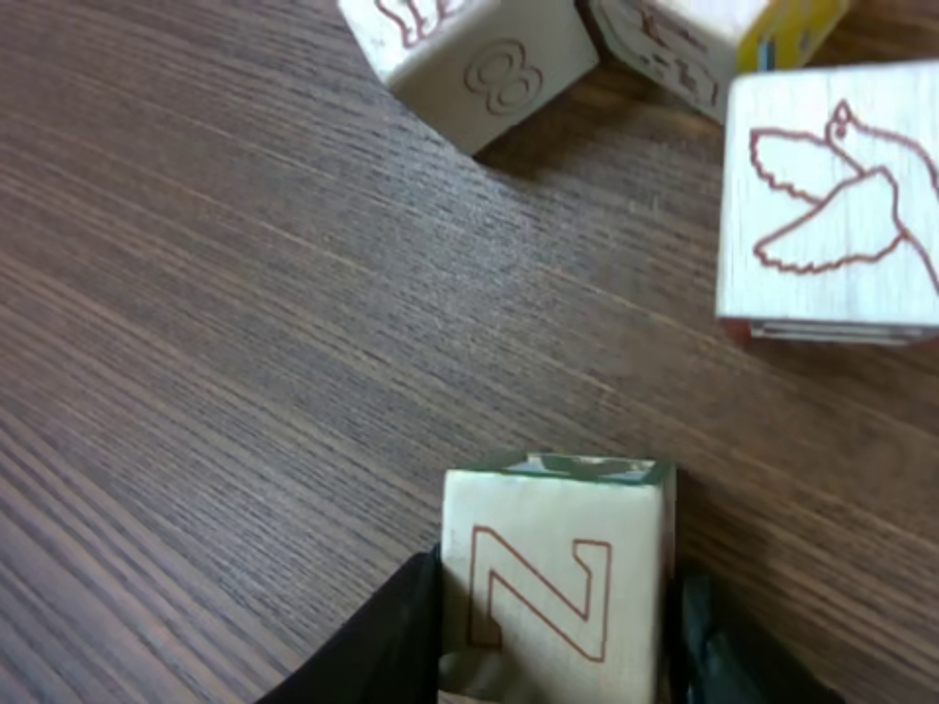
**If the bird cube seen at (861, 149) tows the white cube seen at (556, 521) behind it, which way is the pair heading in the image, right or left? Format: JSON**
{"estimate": "right"}

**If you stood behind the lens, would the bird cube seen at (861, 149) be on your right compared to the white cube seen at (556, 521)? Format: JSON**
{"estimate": "yes"}

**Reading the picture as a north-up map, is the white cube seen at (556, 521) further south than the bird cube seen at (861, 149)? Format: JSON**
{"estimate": "yes"}

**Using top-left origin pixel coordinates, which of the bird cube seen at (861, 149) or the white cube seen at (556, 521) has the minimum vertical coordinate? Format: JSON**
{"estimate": "the bird cube"}

